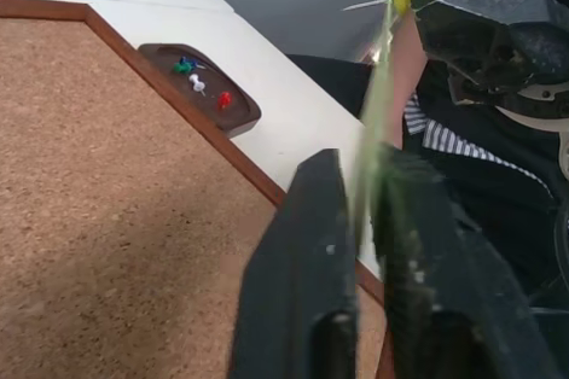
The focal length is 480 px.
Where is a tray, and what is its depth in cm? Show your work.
Location: (242, 116)
Endpoints: (161, 43), (247, 126)
Span in the image = √((247 − 161)² + (126 − 43)²) = 120 px
True span ≈ 9.3 cm
Depth = focal length × true span ÷ span in the image = 480 × 9.3 ÷ 120 = 37.2 cm
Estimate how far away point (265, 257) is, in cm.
6.8
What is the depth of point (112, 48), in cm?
30.1
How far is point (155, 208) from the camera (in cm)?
21.3
